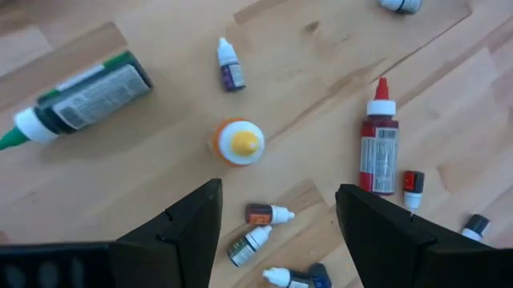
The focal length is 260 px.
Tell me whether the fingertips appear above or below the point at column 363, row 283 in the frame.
Above
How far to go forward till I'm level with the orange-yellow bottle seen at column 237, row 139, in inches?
About 1.8 inches
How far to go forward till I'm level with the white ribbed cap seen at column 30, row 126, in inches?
About 3.1 inches
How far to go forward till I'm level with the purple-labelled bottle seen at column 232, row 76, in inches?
About 5.5 inches
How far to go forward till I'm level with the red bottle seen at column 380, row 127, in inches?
About 5.9 inches
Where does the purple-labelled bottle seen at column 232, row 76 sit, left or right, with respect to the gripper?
Left
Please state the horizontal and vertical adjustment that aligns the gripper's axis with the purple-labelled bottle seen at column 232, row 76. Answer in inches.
1.3 inches to the left, 1.5 inches up
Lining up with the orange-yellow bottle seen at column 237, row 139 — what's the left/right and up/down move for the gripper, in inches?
0.9 inches to the left, 0.4 inches up
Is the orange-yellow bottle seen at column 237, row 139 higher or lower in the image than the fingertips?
Higher
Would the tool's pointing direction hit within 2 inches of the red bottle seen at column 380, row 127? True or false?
False
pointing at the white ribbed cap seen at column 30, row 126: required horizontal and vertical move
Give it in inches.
6.7 inches to the left, 0.3 inches up
